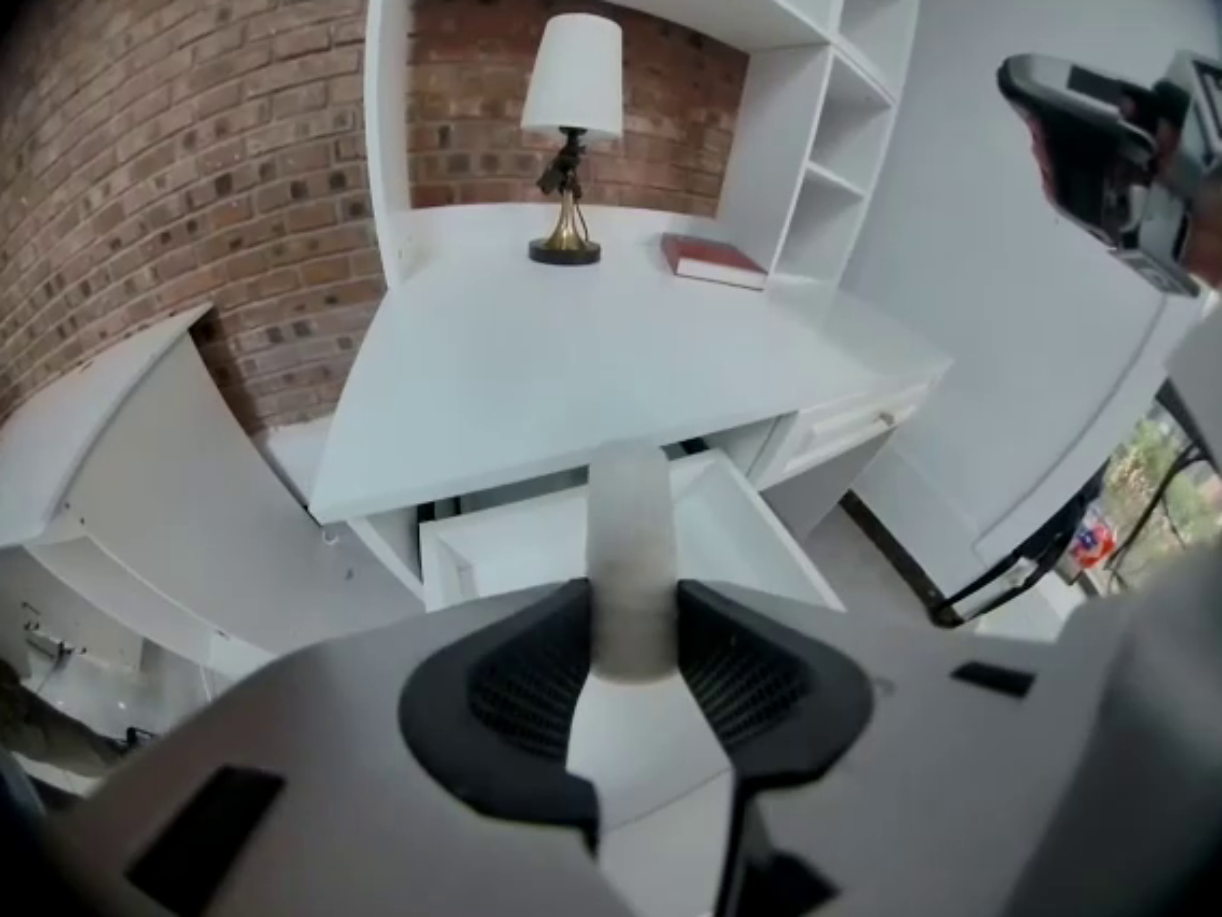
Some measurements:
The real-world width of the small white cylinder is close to 0.032 metres.
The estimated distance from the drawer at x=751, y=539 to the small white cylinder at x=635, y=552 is 0.292 metres.
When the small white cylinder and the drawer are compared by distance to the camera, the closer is the small white cylinder.
